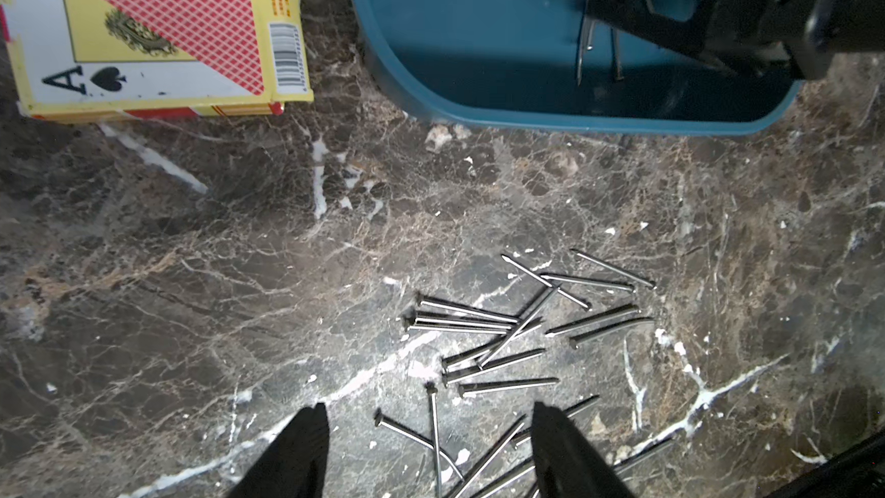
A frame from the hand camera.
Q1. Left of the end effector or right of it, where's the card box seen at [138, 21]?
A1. Left

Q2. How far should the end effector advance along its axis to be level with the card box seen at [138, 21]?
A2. 9.9 cm

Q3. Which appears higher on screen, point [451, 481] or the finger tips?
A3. The finger tips

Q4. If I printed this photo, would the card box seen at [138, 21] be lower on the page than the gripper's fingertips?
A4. No

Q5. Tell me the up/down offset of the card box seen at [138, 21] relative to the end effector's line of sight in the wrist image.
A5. Up: 9.6 cm

